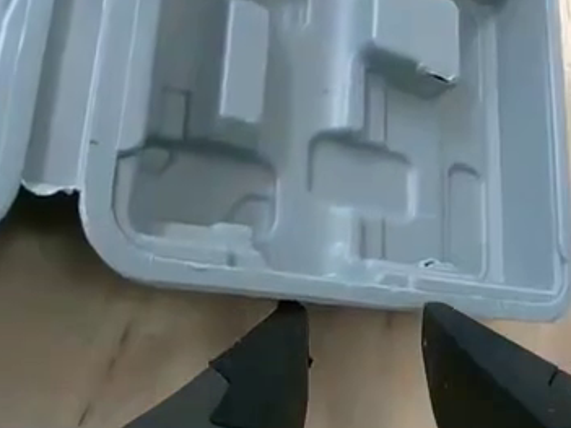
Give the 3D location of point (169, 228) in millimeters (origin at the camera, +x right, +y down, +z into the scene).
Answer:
(-21, 3, 100)

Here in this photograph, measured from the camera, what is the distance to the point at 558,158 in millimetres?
138

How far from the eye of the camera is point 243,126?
11.1 cm

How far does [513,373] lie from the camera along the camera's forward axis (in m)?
0.070

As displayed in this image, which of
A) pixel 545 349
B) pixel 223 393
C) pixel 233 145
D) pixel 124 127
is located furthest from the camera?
pixel 545 349

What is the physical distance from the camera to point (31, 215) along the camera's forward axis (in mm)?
103

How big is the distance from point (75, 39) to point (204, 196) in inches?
1.46

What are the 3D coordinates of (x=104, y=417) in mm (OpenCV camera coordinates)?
(-34, 39, 101)

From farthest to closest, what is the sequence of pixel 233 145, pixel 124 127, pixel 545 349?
1. pixel 545 349
2. pixel 233 145
3. pixel 124 127

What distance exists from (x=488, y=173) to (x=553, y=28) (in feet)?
0.150

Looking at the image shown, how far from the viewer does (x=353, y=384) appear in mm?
127

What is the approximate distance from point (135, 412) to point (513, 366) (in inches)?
2.82

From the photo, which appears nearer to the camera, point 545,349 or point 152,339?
point 152,339

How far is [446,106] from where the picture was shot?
146 mm

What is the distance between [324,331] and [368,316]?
1.4 cm

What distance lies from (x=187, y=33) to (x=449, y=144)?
7.6cm

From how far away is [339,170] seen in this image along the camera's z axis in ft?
0.415

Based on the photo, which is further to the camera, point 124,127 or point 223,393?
point 124,127

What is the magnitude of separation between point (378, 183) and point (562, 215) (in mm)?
50

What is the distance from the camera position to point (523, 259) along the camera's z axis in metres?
0.137

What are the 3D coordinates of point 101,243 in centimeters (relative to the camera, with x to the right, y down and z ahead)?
(-2.9, 0.5, 8.5)

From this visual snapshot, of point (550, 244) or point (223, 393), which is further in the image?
point (550, 244)

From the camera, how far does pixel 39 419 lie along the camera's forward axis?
0.317ft
